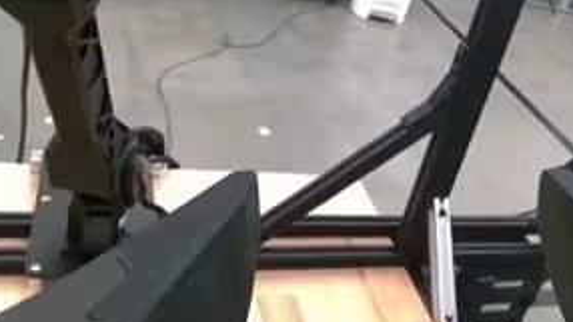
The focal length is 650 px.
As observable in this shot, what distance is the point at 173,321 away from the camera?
0.229 feet

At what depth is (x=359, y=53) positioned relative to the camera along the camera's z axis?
3500 mm

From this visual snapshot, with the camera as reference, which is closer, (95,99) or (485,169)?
(95,99)

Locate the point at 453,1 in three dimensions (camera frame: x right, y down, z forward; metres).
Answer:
(1.211, -1.156, 4.511)

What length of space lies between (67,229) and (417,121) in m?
0.374

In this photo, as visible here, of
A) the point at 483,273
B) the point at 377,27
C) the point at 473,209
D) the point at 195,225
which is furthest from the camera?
the point at 377,27

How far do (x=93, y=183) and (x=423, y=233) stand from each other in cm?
37.7

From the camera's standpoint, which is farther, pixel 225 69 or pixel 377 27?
pixel 377 27

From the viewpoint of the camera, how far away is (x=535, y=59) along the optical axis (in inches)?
158.14

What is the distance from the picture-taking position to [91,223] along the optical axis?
0.666m

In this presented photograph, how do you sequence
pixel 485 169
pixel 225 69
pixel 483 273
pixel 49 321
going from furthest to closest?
pixel 225 69
pixel 485 169
pixel 483 273
pixel 49 321

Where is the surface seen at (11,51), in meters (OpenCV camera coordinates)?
(-1.137, -0.464, 2.765)

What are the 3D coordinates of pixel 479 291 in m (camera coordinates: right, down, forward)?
(0.252, 0.168, 0.843)

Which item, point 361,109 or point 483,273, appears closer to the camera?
point 483,273

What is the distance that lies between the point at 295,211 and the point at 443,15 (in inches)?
149.32

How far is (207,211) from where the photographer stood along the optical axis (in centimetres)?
9.0

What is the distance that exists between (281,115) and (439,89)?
6.904ft

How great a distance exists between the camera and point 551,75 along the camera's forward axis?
383.9 cm

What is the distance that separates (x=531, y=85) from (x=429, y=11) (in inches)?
40.93

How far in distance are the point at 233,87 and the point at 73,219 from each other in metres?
2.246

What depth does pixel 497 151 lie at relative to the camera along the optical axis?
2.933m

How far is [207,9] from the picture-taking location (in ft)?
11.629

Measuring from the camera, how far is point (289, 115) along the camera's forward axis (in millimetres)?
2785
